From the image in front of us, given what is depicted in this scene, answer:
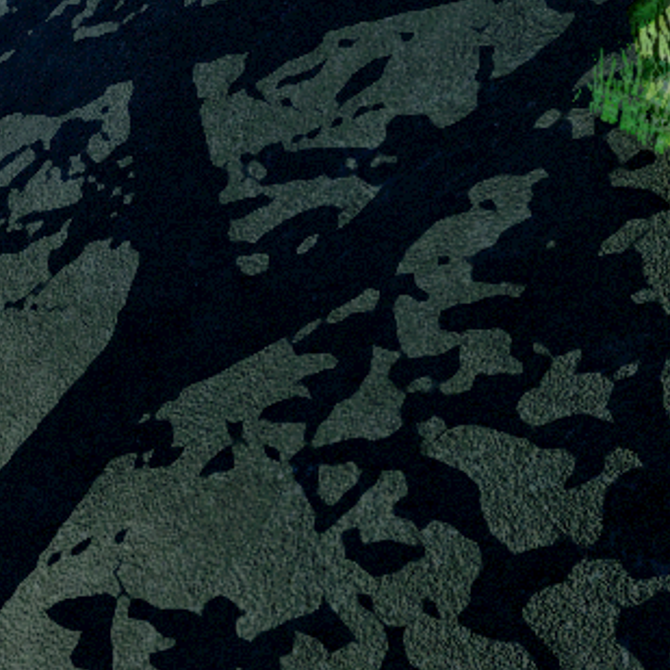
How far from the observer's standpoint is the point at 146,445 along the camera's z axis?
222 centimetres

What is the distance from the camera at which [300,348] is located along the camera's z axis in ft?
7.29

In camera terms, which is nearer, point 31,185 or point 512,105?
point 512,105

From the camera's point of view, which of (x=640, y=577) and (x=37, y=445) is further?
(x=37, y=445)

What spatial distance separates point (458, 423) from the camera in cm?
196

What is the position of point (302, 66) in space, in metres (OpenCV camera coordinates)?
(-0.15, -0.93, 2.74)

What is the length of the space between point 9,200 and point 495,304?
2.08 metres

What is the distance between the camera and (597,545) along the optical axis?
1.71 m

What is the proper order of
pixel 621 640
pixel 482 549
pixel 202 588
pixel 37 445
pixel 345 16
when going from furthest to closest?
pixel 345 16, pixel 37 445, pixel 202 588, pixel 482 549, pixel 621 640

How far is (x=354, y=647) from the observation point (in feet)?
5.69

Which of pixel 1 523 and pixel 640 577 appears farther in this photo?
pixel 1 523

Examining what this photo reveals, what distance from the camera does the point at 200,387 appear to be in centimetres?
226

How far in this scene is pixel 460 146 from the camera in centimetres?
239

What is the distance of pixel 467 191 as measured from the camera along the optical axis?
231 cm

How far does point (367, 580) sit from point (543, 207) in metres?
1.16

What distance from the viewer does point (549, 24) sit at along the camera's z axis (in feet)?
8.18

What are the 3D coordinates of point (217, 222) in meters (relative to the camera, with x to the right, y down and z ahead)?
(-0.43, -0.38, 2.54)

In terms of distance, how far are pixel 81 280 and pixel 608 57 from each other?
71.8 inches

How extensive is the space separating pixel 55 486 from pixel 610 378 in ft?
5.63

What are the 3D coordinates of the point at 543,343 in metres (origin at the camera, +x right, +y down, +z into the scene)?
(0.53, 0.05, 2.00)

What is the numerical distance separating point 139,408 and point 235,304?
18.8 inches

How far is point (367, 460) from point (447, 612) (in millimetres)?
465

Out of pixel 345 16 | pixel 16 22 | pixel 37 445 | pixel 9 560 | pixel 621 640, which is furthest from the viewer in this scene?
pixel 16 22
